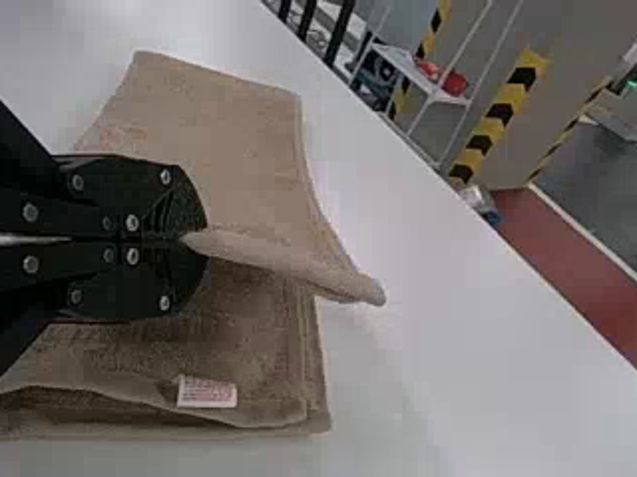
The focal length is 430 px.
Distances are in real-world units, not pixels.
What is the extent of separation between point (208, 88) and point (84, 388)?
335 millimetres

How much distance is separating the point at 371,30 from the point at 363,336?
2874 mm

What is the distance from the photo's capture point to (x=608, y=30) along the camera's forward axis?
200.9 centimetres

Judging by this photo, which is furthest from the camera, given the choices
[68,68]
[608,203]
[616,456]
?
[608,203]

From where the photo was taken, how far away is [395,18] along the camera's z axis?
258.6 cm

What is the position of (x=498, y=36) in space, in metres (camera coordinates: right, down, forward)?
(0.878, -0.985, 2.026)

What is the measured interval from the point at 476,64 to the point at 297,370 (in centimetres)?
227.7

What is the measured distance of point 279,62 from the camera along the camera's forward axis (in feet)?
2.123

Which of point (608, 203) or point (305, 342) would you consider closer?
point (305, 342)

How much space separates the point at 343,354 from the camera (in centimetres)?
28.7

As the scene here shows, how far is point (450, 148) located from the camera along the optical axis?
2343 millimetres

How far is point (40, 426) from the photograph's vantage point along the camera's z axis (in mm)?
197

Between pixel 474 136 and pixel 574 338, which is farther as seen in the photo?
pixel 474 136

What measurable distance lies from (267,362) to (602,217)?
347.8 cm

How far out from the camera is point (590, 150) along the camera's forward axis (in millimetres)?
4333

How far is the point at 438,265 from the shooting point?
39.9 cm

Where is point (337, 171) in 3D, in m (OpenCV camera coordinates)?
(0.021, -0.072, 0.466)

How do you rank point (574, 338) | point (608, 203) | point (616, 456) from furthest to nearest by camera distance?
point (608, 203)
point (574, 338)
point (616, 456)

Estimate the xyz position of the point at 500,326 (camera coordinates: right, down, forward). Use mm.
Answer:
(157, 76, 361)

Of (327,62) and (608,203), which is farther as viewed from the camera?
(608,203)

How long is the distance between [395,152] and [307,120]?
11.8cm

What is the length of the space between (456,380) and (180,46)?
20.38 inches

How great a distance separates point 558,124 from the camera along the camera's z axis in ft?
7.989
